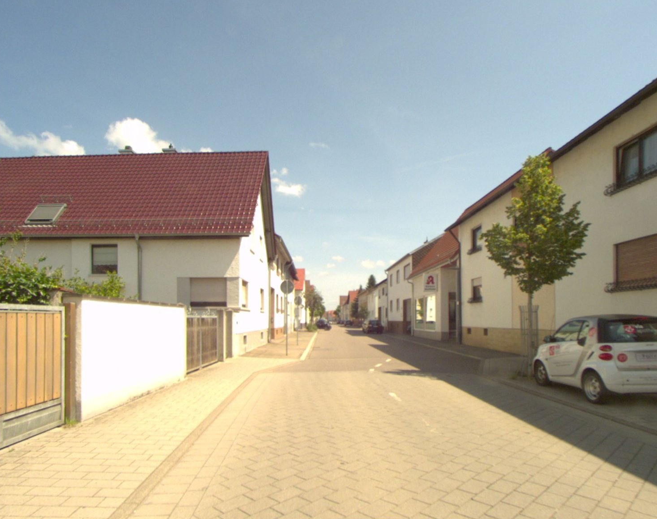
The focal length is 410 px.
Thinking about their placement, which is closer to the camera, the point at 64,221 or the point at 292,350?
the point at 64,221

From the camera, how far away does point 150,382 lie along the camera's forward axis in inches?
301

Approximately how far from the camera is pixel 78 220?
55.5 feet

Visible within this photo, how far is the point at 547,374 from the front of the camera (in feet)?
29.1

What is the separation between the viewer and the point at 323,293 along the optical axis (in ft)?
183

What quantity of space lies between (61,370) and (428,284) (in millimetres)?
26021

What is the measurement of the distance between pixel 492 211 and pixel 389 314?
2996cm

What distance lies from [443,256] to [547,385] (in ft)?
64.5

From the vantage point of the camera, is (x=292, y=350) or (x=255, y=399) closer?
(x=255, y=399)

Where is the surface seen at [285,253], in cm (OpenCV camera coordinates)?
(-339, -41, 3143)

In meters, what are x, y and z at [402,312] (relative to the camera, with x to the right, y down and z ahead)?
(7.46, 5.57, 41.79)

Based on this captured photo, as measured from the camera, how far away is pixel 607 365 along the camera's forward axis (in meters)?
6.98

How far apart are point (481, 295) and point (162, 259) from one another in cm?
1641

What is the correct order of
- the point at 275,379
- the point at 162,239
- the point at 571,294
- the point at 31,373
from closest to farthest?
the point at 31,373, the point at 275,379, the point at 571,294, the point at 162,239

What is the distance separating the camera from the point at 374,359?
15428mm

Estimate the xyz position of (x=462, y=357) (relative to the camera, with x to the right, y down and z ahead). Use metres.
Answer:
(5.61, 4.15, 17.09)

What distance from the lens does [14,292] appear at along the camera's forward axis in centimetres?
518

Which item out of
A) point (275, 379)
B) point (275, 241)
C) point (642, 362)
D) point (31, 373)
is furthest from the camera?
point (275, 241)

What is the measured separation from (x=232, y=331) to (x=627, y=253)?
12.4 meters

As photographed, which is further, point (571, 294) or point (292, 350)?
point (292, 350)

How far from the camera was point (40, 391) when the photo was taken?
15.8ft

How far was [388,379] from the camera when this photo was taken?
10.0 meters

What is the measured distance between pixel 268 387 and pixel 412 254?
30018mm
